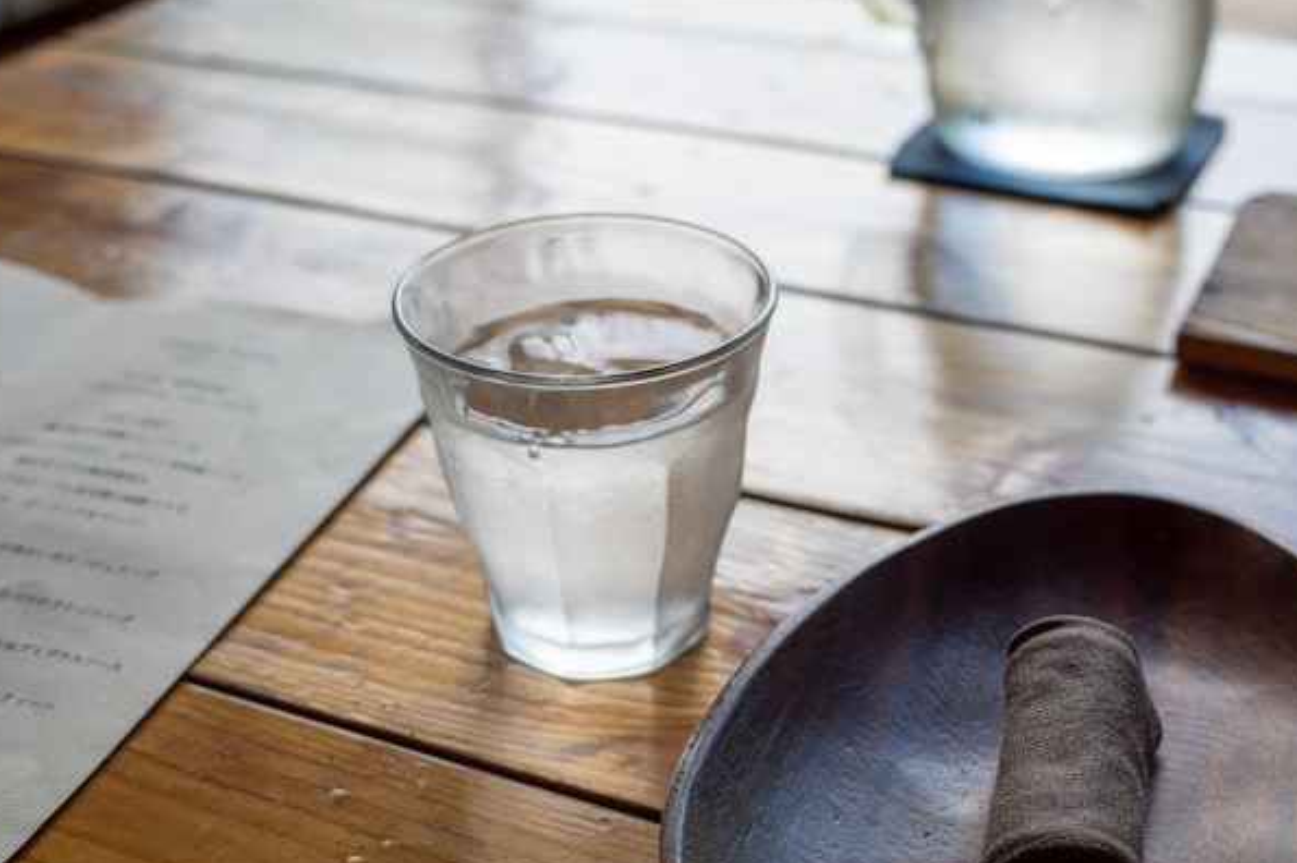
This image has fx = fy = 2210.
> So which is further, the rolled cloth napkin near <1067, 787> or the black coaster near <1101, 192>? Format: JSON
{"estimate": "black coaster"}
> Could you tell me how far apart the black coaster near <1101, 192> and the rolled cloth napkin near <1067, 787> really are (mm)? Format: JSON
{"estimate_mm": 346}
